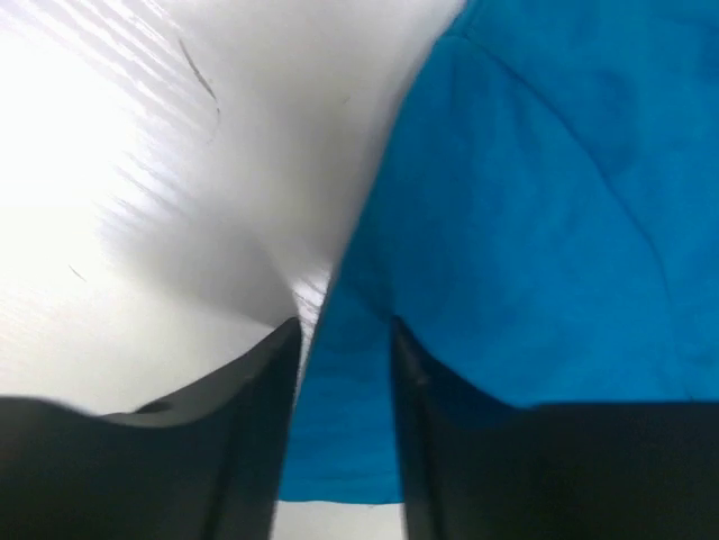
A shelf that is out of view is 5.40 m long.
What's the z-distance of the blue t-shirt at (539,225) from the camera (millimeters)? Answer in JSON. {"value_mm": 144}
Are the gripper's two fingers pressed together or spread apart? Spread apart
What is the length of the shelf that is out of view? The shelf is 5.40 m long.
From where the camera sits, does the spot at pixel (245,55) lie nearer than the spot at pixel (225,250)? Answer in JSON. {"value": true}
Give the 3D distance separating the spot at pixel (519,34) and the blue t-shirt at (539,225). Use millimeters. Answer in JSON. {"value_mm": 58}
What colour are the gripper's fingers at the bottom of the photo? Black
The spot at pixel (422,407) or the spot at pixel (519,34): which one is farther away from the camera? Answer in JSON. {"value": "spot at pixel (519,34)"}
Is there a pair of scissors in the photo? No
